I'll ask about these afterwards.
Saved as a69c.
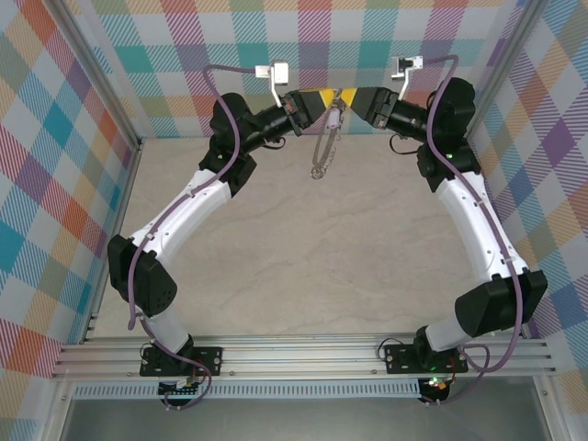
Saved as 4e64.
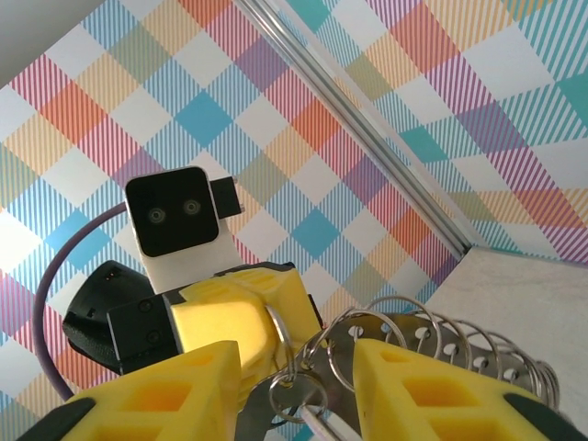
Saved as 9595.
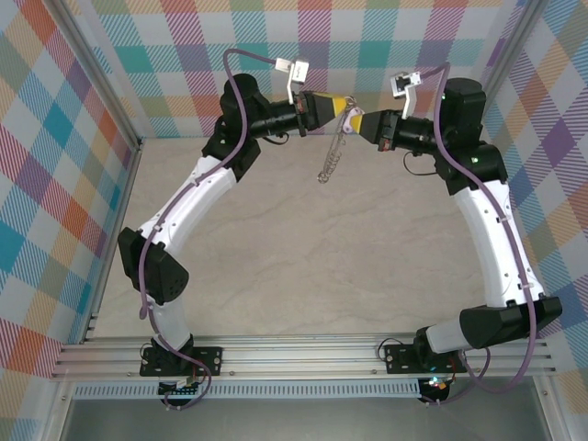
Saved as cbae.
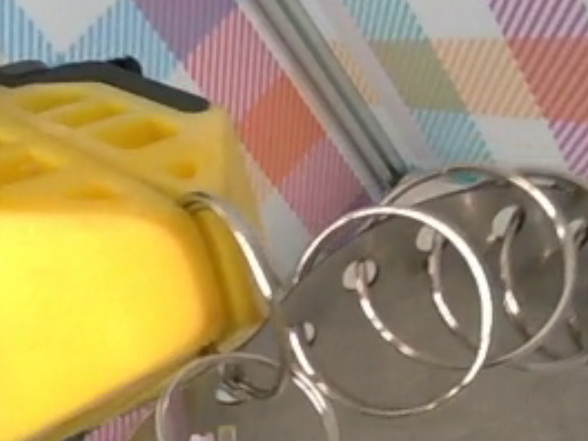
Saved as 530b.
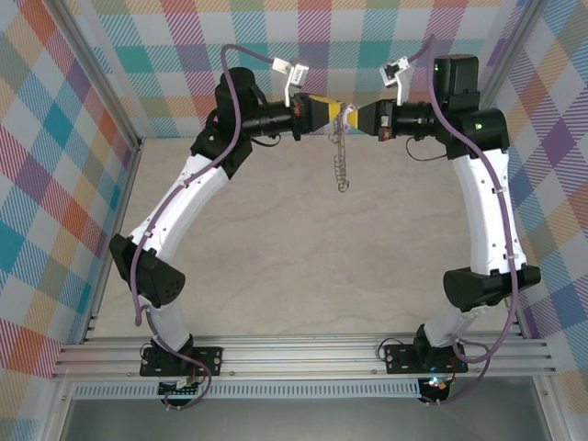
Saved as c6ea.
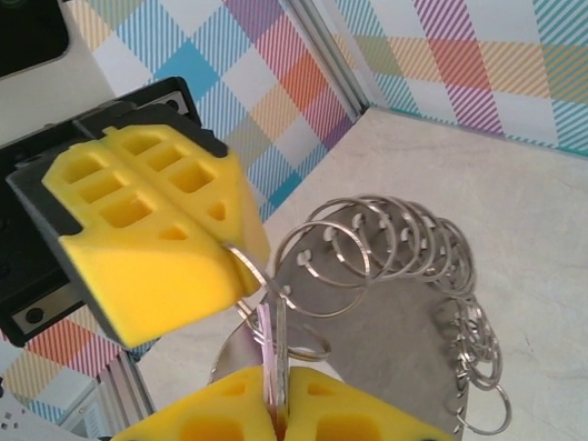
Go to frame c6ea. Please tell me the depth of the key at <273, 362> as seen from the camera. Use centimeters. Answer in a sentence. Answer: The key at <273, 362> sits about 7.4 cm away.
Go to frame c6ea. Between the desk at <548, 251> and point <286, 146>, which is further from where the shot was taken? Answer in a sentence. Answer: I'd go with point <286, 146>.
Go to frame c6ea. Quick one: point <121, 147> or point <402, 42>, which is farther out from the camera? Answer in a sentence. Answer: The more distant is point <402, 42>.
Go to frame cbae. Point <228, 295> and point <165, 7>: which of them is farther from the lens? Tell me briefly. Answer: Farther: point <165, 7>
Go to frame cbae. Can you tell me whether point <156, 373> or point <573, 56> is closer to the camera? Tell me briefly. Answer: Should be point <156, 373>.
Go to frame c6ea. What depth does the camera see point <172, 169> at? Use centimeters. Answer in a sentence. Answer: Its depth is about 11.5 cm.
